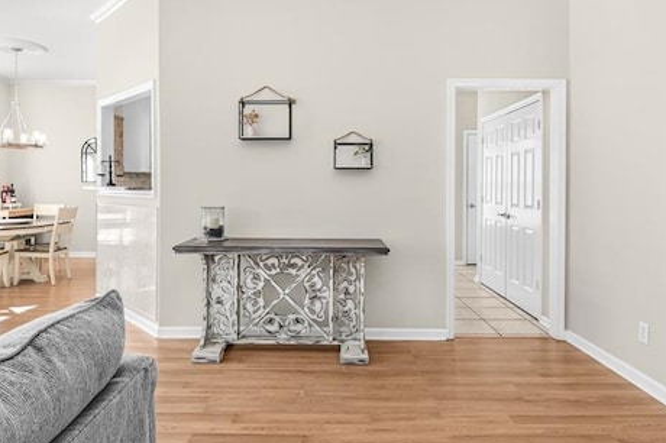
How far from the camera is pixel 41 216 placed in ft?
29.5

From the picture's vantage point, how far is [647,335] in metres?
3.78

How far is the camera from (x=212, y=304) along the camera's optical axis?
4.63 metres

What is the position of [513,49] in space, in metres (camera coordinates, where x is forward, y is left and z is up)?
(5.01, -1.35, 1.29)

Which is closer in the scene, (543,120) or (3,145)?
(543,120)

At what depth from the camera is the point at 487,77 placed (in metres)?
5.01

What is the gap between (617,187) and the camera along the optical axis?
419 cm

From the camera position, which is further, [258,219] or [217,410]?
[258,219]

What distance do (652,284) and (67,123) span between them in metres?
8.74

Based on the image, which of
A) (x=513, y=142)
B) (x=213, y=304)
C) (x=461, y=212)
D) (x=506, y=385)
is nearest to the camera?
(x=506, y=385)

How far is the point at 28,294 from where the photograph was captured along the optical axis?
6.80 metres

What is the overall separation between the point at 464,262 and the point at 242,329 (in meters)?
6.24

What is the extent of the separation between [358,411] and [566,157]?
275 centimetres

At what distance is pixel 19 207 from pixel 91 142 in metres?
1.43

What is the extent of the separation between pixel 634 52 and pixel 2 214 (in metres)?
7.42

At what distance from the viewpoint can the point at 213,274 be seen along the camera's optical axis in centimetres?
461

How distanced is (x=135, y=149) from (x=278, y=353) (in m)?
2.79

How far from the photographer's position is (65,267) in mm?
8190

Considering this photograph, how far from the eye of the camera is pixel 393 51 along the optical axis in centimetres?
497

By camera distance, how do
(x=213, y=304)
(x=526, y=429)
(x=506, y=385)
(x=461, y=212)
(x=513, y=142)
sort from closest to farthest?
(x=526, y=429) → (x=506, y=385) → (x=213, y=304) → (x=513, y=142) → (x=461, y=212)

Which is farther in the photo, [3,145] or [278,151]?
[3,145]

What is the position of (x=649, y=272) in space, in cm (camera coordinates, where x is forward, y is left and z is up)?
(376, -179, -30)

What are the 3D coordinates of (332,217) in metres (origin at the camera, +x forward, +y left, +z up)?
(4.98, 0.01, 0.03)
